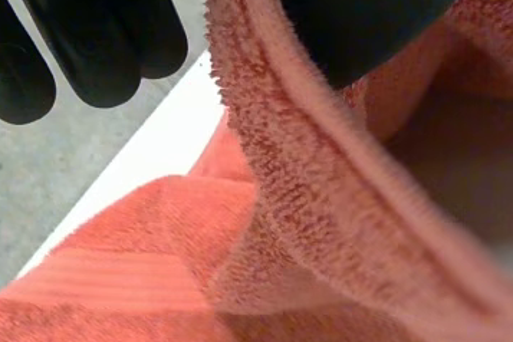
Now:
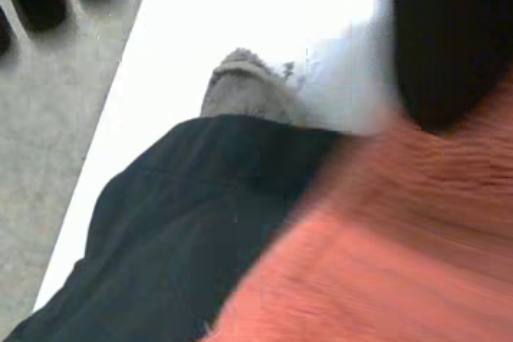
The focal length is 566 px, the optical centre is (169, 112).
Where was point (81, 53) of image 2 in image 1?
[79, 152]
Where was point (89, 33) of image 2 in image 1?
[91, 139]
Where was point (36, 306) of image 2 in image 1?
out of view
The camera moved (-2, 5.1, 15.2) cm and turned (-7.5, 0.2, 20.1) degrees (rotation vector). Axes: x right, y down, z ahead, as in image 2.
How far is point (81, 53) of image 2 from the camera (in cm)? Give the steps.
In image 1: (79, 152)
Lens distortion: small
Corrected for the turn = (79, 152) rotated by (7.5, -0.2, -20.1) degrees = (84, 108)
Disparity in y = 108 - 53 = 55 px
Pixels from centre = 108 - 112 = -4 px
Depth = (focal length · move down - pixels from centre · move ahead) / disparity = (566 · 5.1 - (-4) · 15.2) / 55 = (2886.6 - (-60.8)) / 55 = 2947.4 / 55 = 53.6 cm
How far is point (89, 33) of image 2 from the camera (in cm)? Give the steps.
In image 1: (91, 139)
Lens distortion: small
Corrected for the turn = (91, 139) rotated by (7.5, -0.2, -20.1) degrees = (90, 92)
Disparity in y = 92 - 33 = 59 px
Pixels from centre = 92 - 112 = -20 px
Depth = (focal length · move down - pixels from centre · move ahead) / disparity = (566 · 5.1 - (-20) · 15.2) / 59 = (2886.6 - (-304)) / 59 = 3190.6 / 59 = 54.1 cm
